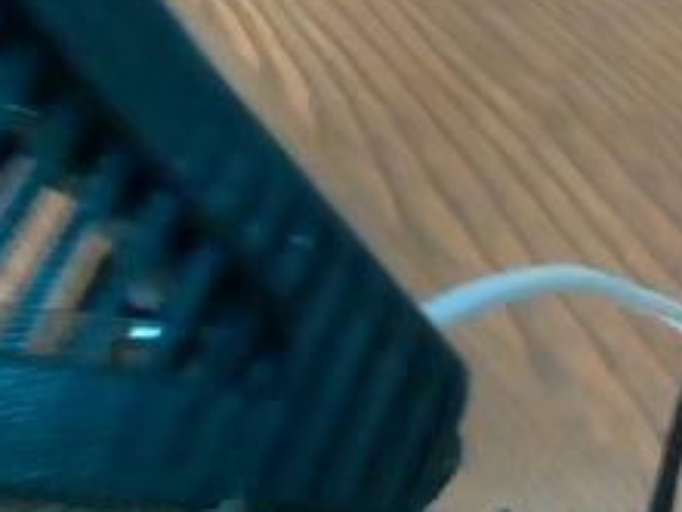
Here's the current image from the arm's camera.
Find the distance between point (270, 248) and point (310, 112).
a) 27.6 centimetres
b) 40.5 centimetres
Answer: b
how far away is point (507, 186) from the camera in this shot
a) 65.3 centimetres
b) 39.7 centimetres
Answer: b
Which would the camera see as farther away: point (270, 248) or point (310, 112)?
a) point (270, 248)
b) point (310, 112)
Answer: b
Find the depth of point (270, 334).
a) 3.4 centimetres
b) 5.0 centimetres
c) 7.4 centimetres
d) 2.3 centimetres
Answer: c
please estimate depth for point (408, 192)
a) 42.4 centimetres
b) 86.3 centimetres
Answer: a
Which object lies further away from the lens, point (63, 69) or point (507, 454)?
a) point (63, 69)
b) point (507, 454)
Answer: b
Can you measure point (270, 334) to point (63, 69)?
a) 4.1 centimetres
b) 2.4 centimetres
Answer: b
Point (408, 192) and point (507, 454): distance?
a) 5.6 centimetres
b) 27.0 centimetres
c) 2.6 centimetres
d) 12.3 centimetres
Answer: d
